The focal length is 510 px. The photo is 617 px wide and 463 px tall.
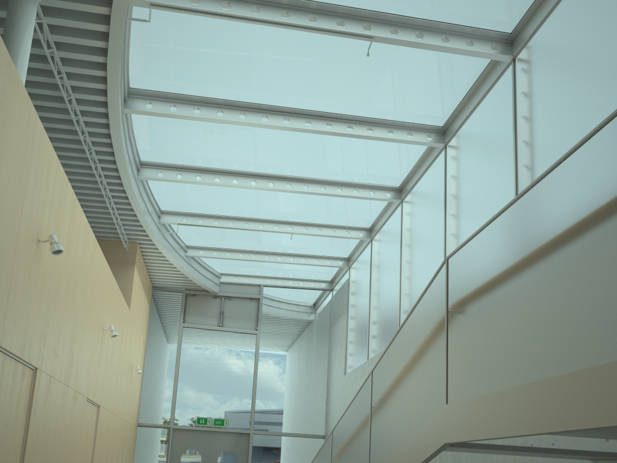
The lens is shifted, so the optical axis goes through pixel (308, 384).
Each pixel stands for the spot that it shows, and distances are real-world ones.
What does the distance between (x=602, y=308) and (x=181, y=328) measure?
1197cm

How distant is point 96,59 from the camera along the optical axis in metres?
5.40

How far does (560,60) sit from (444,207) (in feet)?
8.09

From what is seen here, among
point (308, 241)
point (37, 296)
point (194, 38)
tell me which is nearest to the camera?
point (37, 296)

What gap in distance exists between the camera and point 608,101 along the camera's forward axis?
4.30 meters

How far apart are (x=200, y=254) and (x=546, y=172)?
10602mm

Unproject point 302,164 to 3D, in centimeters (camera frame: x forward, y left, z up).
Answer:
(833, 9, 359)

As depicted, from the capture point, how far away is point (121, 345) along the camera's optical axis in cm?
938

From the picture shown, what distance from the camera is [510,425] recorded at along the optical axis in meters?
2.55

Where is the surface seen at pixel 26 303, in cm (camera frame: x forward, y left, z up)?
(454, 250, 72)

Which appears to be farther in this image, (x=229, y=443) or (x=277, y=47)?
(x=229, y=443)

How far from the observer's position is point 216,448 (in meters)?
12.9

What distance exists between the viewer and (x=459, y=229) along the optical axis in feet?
22.4

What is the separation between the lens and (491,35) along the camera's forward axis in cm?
575

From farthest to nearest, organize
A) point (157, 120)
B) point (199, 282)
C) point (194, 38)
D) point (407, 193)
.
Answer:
point (199, 282), point (407, 193), point (157, 120), point (194, 38)

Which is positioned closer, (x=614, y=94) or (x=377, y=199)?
(x=614, y=94)

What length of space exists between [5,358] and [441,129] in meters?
6.49

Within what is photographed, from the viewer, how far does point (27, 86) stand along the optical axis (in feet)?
19.1

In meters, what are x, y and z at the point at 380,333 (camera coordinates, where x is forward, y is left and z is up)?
(9.71, -1.37, 0.97)

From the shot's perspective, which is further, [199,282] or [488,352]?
[199,282]

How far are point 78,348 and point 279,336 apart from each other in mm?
7541

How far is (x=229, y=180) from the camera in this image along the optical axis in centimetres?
855

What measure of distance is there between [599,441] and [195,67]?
603 centimetres
